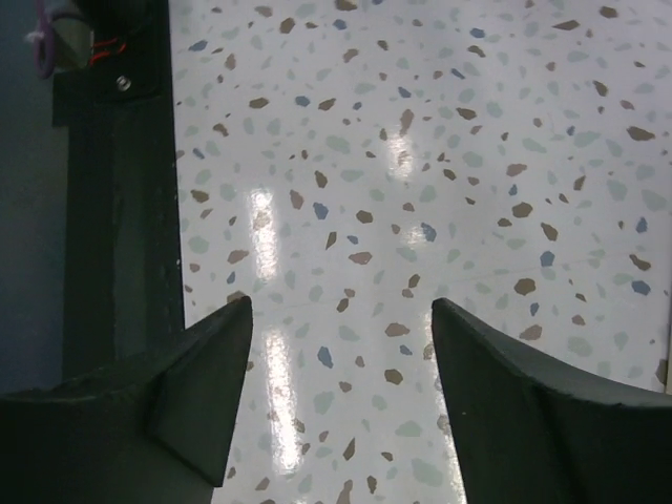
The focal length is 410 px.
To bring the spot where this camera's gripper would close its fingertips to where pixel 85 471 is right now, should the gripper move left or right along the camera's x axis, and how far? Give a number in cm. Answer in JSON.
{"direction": "left", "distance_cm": 3.6}

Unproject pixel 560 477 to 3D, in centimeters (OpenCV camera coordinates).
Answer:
(3.3, 3.4, 6.3)

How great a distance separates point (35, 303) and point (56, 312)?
0.024m

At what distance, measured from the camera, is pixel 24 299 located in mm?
385

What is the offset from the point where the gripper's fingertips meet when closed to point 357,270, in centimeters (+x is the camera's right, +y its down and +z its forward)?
(1.3, -0.7, 22.8)

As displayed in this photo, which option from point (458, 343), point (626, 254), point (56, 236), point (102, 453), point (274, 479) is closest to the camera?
point (102, 453)

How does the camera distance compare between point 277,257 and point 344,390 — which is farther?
point 277,257

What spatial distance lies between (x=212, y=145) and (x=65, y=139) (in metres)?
0.156

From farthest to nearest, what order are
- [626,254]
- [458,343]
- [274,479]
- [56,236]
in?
[56,236]
[626,254]
[274,479]
[458,343]

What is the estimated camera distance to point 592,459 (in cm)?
5.6

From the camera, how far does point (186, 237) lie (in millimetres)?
396

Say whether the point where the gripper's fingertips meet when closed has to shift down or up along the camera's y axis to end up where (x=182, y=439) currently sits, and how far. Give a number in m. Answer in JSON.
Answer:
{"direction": "down", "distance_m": 0.020}

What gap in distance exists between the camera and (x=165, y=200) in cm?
40.3

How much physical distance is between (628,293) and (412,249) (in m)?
0.191

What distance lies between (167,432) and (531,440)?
0.066 metres

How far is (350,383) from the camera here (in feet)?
1.163

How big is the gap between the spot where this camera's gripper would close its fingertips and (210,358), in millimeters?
56

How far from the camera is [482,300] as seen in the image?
363 mm

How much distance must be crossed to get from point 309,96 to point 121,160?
20.1 centimetres

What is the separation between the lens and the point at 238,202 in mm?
401

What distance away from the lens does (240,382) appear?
0.132 m

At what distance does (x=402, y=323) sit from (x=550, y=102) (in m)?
0.264

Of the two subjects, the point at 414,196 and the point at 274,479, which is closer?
the point at 274,479

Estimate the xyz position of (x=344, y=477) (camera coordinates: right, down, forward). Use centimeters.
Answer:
(0.0, 18.0, 33.7)

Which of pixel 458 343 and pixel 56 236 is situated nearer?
pixel 458 343

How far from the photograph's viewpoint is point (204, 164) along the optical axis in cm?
41.3

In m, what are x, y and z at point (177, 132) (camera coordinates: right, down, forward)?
(-0.172, -0.129, 0.423)
